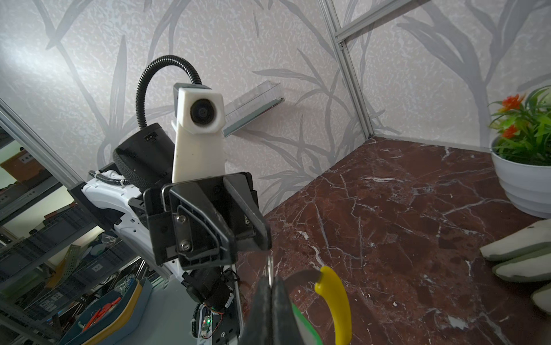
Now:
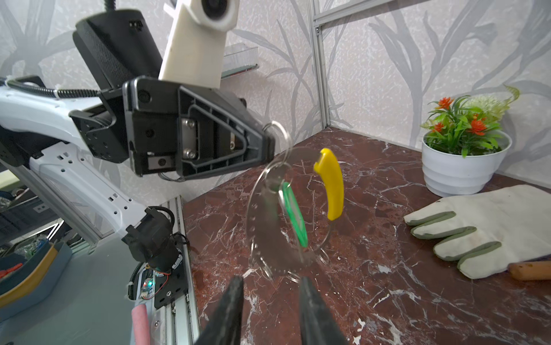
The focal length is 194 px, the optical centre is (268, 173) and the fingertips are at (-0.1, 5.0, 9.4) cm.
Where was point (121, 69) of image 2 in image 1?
[144, 178]
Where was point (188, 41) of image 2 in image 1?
[189, 146]
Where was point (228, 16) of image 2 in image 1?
[217, 120]
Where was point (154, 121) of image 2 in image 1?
[166, 218]
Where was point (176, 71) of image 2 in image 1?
[184, 170]
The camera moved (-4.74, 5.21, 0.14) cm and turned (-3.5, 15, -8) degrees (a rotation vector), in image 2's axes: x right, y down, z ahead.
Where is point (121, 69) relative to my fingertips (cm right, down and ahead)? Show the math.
In image 1: (144, 178)
Lens distortion: small, but non-square pixels can throw off triangulation
Depth ≈ 17.8 cm
Right of the camera ≈ -13.4 cm
Down from the camera ≈ -9.0 cm
From the fingertips = (right, down, depth) − fingertips = (-13.4, -9.0, 17.8) − (-0.1, 5.0, 9.4) = (-13.3, -14.0, 8.4) cm
Is that point where the fingertips would close? no
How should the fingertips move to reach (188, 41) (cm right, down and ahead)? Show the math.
In image 1: (189, 146)
Lens distortion: small, but non-square pixels can throw off triangulation
Depth ≈ 14.5 cm
Right of the camera ≈ -6.0 cm
Down from the camera ≈ -9.3 cm
From the fingertips = (right, down, depth) − fingertips = (-6.0, -9.3, 14.5) − (-0.1, 5.0, 9.4) = (-5.9, -14.3, 5.1) cm
Is that point where the fingertips would close? no
